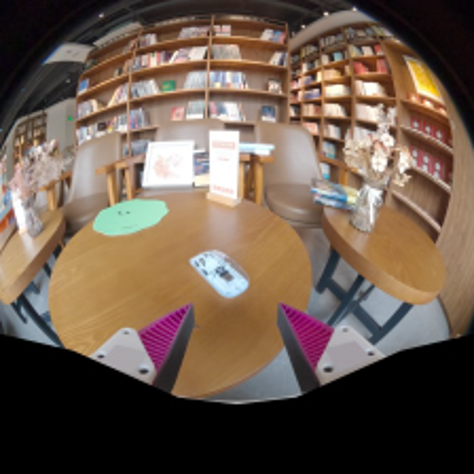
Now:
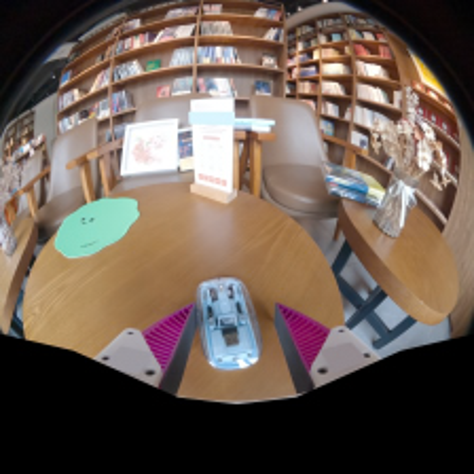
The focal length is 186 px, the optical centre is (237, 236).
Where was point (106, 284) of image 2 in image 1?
[146, 249]
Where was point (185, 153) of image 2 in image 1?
[199, 171]
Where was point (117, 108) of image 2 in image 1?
[134, 125]
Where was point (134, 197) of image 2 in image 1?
[162, 200]
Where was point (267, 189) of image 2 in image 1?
[267, 202]
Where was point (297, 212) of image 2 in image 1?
[293, 222]
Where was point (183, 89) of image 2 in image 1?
[195, 112]
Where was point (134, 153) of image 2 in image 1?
[155, 168]
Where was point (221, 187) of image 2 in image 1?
[229, 195]
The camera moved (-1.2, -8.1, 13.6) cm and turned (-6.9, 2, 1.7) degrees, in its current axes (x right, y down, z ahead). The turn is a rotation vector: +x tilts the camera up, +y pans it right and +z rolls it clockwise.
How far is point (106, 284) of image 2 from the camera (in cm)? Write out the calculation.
Match in image 1: (146, 249)
Lens distortion: too large to triangulate
Depth by eye ≈ 21.4 cm
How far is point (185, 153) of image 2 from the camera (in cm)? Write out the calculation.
Match in image 1: (199, 171)
Lens distortion: too large to triangulate
Depth by eye ≈ 80.2 cm
